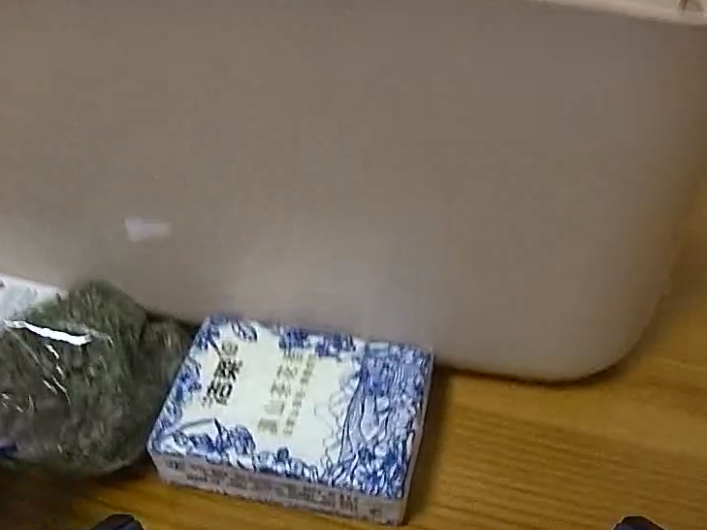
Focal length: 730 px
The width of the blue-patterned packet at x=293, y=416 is 2.5 inches.
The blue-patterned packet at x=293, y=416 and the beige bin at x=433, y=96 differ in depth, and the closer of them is the beige bin.
